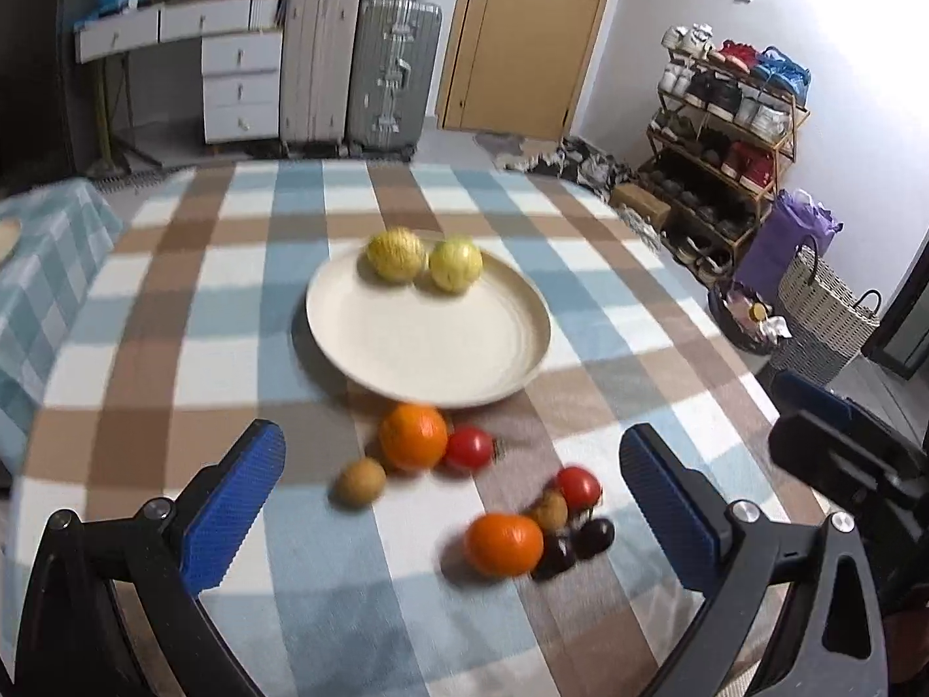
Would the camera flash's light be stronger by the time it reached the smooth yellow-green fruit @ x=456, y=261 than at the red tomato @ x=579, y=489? No.
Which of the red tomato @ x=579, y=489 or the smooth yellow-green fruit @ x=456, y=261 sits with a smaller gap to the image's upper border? The smooth yellow-green fruit.
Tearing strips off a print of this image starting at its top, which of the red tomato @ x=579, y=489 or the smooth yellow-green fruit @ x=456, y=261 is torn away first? The smooth yellow-green fruit.
